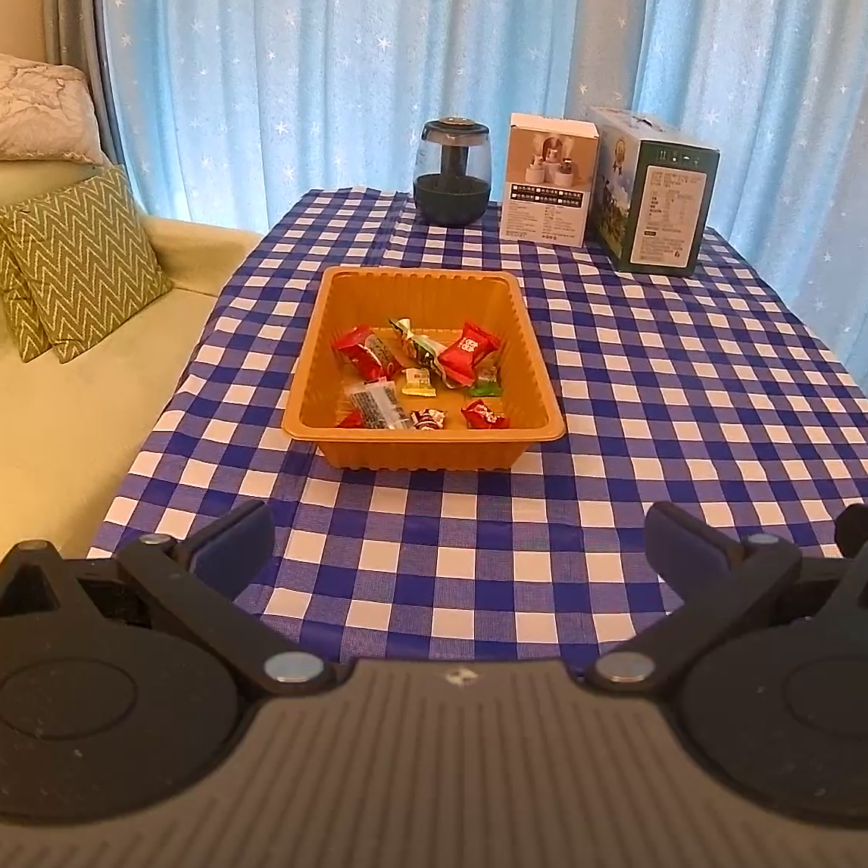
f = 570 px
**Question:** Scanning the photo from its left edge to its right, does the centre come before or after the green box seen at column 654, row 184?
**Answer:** before

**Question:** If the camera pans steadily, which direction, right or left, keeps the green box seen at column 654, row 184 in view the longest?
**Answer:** right

